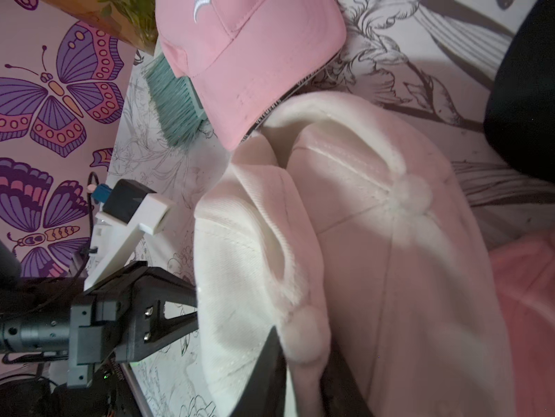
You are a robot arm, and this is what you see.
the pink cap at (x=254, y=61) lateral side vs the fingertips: left
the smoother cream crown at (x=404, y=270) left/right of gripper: right
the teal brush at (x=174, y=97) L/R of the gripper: left
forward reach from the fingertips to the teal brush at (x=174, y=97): 259 mm
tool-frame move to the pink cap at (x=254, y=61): 38 mm left, then 100 mm up, then 152 mm forward
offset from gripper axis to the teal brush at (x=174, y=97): 163 mm left, then 68 mm up
